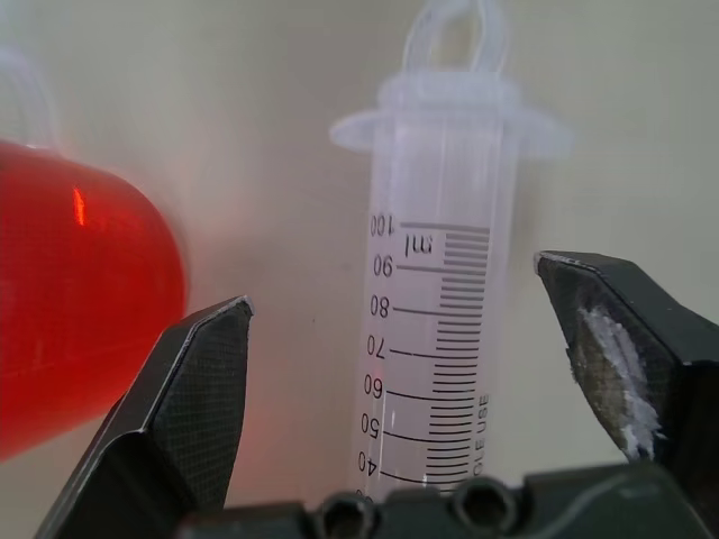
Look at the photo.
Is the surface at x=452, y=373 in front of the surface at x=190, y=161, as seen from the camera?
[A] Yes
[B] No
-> [A]
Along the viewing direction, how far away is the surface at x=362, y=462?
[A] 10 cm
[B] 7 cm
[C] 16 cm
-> [A]
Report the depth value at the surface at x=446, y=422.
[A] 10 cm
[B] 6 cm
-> [A]
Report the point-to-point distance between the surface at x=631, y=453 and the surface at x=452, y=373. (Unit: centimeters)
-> 3 cm
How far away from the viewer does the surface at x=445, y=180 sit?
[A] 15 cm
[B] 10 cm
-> [B]
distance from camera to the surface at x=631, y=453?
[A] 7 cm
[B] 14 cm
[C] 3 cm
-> [A]
